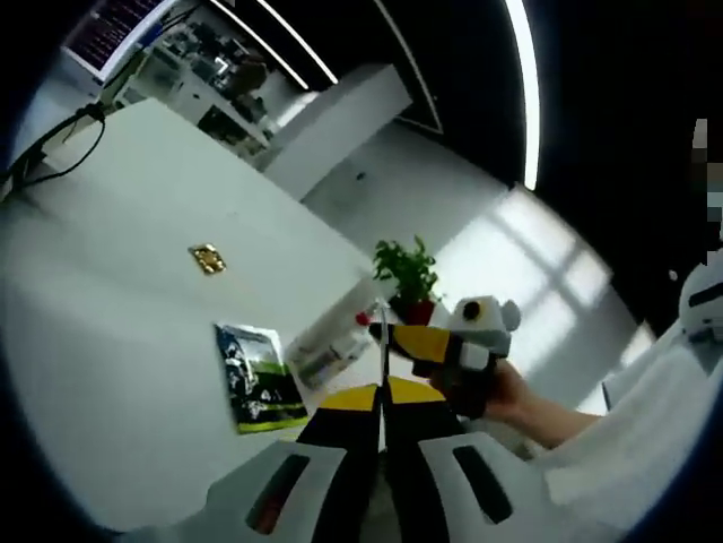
camera depth of the surface at x=277, y=86 ... 14.0 feet
camera depth of the surface at x=559, y=249 ... 6.7 feet
camera depth of the surface at x=566, y=256 ... 6.5 feet
camera depth of the surface at x=179, y=270 ... 0.9 feet
camera depth of the surface at x=285, y=206 ... 3.2 feet
camera depth of the surface at x=240, y=88 ... 8.7 feet
the surface at x=286, y=77 z distance from camera ... 13.7 feet
the surface at x=179, y=270 to the surface at x=277, y=86 straight line ... 20.6 feet
